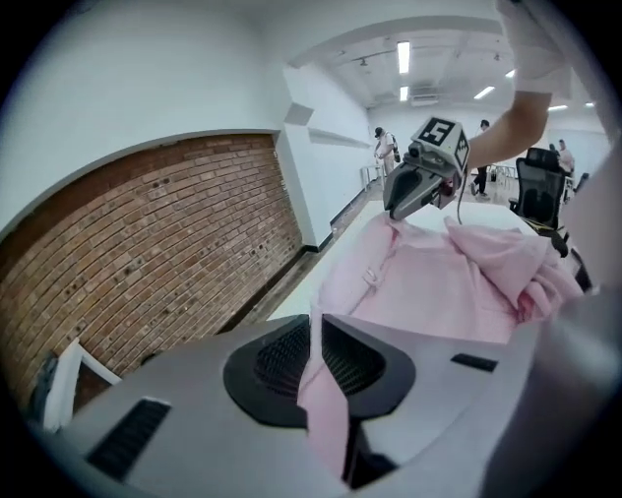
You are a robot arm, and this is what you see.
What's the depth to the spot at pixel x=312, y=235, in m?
I'd estimate 1.747 metres.
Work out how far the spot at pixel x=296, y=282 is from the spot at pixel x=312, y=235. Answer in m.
About 0.601 metres.
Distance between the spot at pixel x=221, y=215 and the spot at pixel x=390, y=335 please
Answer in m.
That's roughly 1.203 metres.
